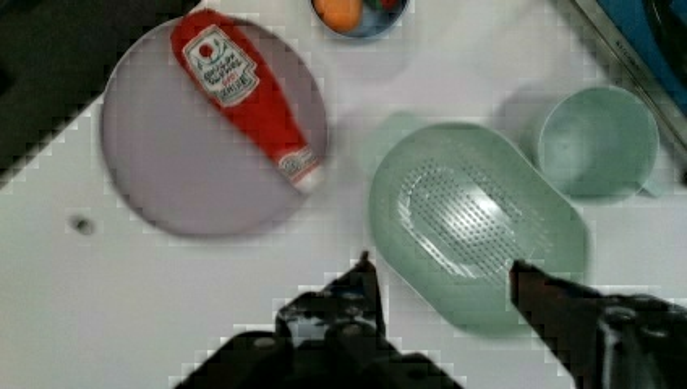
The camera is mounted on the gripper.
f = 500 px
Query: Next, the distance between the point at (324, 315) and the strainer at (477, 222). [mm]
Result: About 436 mm.
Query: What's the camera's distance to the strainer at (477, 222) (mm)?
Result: About 530 mm.
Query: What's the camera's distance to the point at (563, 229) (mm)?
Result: About 510 mm.
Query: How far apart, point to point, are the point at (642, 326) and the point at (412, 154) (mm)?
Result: About 417 mm.
